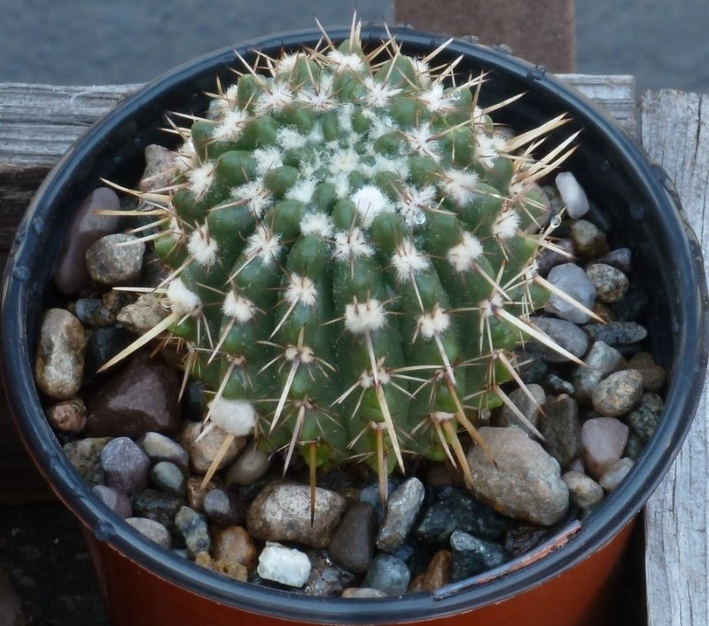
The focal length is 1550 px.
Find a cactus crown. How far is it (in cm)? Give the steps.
Location: (353, 254)
Endpoints: (346, 460), (356, 24)
Size in pixels = sqrt((356 - 346)**2 + (460 - 24)**2) = 436 px
Actual size ~ 8.4 cm
Depth = focal length * actual size / size in pixels = 1550 * 8.4 / 436 = 29.9 cm
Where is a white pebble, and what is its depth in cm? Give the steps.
Location: (284, 565)
Endpoints: (259, 557), (309, 575)
Size in pixels = sqrt((309 - 259)**2 + (575 - 557)**2) = 53 px
Actual size ~ 1.1 cm
Depth = focal length * actual size / size in pixels = 1550 * 1.1 / 53 = 32.2 cm
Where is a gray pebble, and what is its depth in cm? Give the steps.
Location: (59, 355)
Endpoints: (58, 399), (61, 309)
Size in pixels = sqrt((61 - 58)**2 + (399 - 309)**2) = 90 px
Actual size ~ 2.0 cm
Depth = focal length * actual size / size in pixels = 1550 * 2.0 / 90 = 34.4 cm
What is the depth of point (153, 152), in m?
0.36
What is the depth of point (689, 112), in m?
0.38
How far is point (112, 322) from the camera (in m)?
0.35
